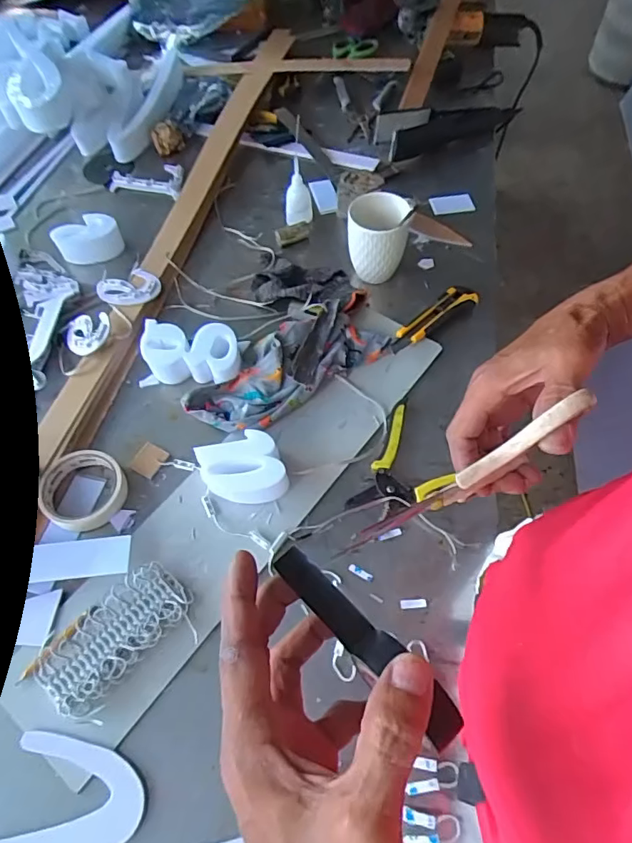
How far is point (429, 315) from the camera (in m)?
0.68
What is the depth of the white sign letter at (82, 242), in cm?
77.7
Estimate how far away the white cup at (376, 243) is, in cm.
71.2
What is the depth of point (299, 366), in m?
0.62
